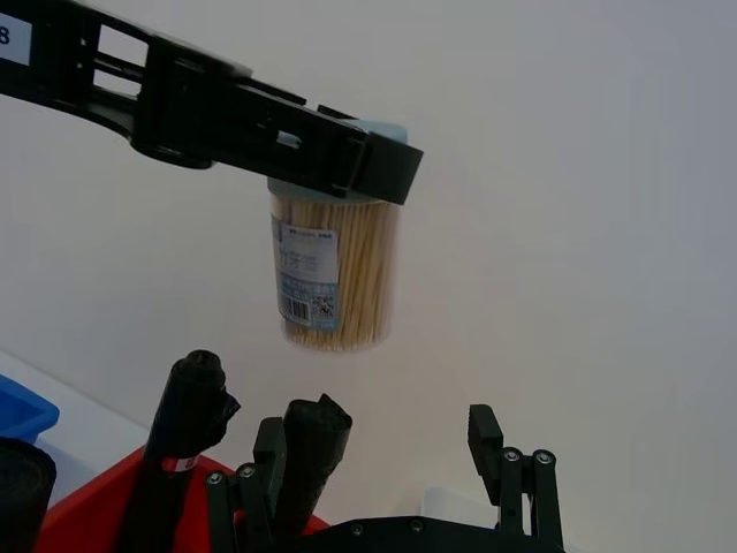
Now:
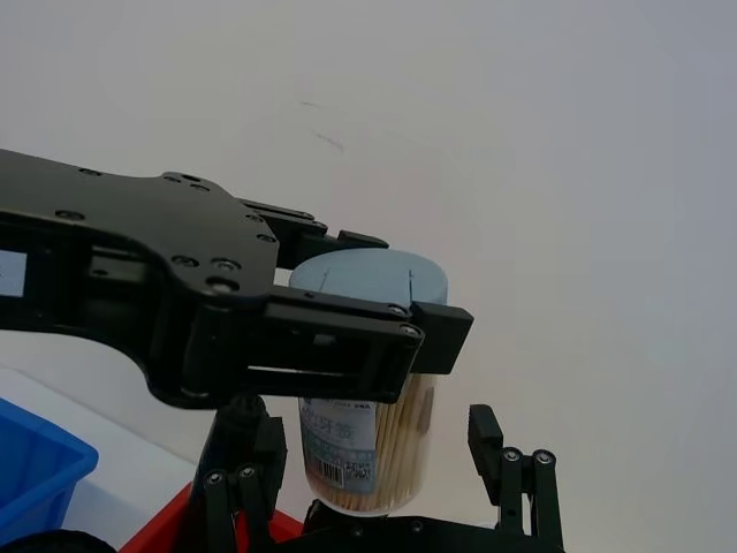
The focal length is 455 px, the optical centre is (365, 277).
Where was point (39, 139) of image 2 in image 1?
[16, 116]
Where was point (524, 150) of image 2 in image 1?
[478, 129]
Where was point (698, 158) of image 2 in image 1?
[639, 138]
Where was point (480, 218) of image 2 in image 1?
[437, 194]
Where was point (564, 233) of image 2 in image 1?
[515, 209]
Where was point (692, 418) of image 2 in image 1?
[635, 388]
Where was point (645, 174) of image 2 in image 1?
[590, 153]
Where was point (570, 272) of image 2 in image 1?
[521, 246]
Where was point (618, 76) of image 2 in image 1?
[565, 60]
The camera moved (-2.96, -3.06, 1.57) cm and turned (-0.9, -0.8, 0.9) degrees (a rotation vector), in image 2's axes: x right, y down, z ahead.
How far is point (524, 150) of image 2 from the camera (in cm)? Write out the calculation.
Same point in image 1: (478, 129)
Lens distortion: small
With the camera's turn undone = (478, 129) rotated by (0.9, 0.8, -0.9) degrees = (483, 119)
Shift in x = 483 - 524 = -41 px
Pixels from centre = 483 - 365 = 118 px
Depth = (focal length · move right - pixels from centre · move ahead) / shift = (455 · (-2.96) - 118 · 1.57) / (-41) = (-1346.8 - 185.26) / (-41) = -1532.06 / (-41) = 37.4 cm
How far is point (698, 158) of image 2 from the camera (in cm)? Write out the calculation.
Same point in image 1: (639, 138)
Lens distortion: small
With the camera's turn undone = (639, 138) rotated by (0.9, 0.8, -0.9) degrees = (647, 125)
Shift in x = 647 - 698 = -51 px
Pixels from centre = 647 - 365 = 282 px
Depth = (focal length · move right - pixels from centre · move ahead) / shift = (455 · (-2.96) - 282 · 1.57) / (-51) = (-1346.8 - 442.74) / (-51) = -1789.54 / (-51) = 35.1 cm
